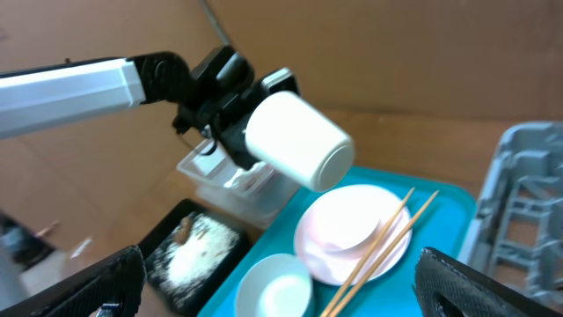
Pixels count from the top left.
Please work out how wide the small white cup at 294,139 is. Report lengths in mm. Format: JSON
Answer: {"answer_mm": 63}
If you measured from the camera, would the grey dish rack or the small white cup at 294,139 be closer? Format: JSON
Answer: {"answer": "small white cup"}
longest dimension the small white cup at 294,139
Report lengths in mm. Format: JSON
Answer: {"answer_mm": 99}
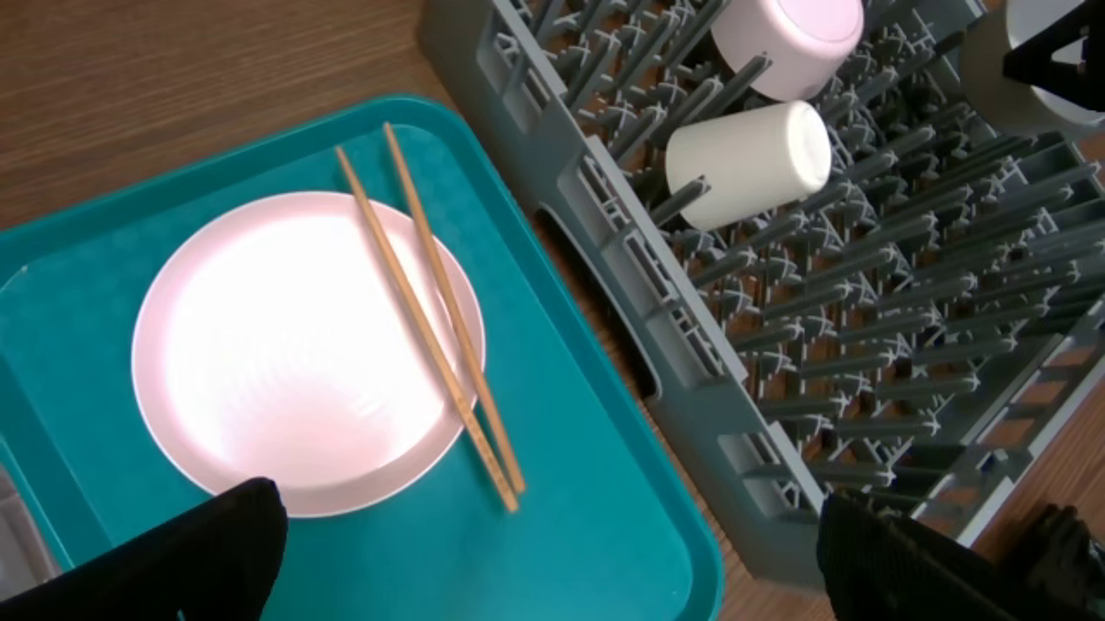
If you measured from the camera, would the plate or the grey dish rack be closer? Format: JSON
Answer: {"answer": "plate"}
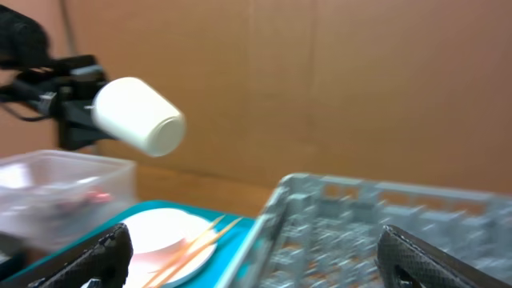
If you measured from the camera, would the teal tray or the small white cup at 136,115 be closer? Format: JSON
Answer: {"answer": "small white cup"}
